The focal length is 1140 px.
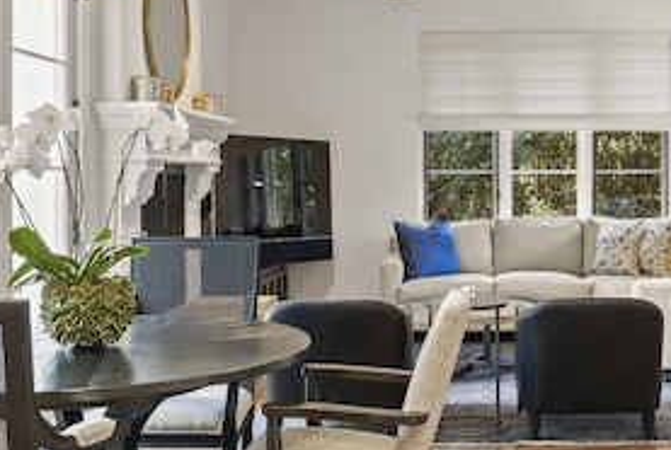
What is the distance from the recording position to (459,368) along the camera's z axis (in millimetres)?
6871

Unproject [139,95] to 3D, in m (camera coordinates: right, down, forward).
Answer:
(-1.02, -0.69, 6.22)

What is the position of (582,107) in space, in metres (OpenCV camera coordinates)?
(1.98, -0.94, 9.00)

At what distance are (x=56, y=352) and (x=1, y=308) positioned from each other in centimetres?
100

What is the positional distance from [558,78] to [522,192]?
0.97 meters

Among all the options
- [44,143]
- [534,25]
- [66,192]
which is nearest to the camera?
[44,143]

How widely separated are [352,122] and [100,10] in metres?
3.41

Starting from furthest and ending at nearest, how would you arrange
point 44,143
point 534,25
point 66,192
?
point 534,25 > point 66,192 > point 44,143

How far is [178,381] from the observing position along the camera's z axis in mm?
2633

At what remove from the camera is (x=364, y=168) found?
9.26 m

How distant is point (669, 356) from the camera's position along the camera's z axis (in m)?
6.38

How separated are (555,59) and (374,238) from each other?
206cm

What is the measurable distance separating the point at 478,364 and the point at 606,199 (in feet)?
8.38

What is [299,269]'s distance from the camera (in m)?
9.21

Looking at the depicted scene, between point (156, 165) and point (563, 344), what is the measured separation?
2395 mm

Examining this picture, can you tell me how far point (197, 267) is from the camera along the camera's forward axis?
417 cm

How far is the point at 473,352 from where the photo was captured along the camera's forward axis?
7692mm

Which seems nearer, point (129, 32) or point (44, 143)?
point (44, 143)

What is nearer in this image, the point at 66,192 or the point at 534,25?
the point at 66,192

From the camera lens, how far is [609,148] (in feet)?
29.8

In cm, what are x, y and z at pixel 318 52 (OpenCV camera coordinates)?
(-13, -139, 924)

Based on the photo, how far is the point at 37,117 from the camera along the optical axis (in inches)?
121

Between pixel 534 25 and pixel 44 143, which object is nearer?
pixel 44 143
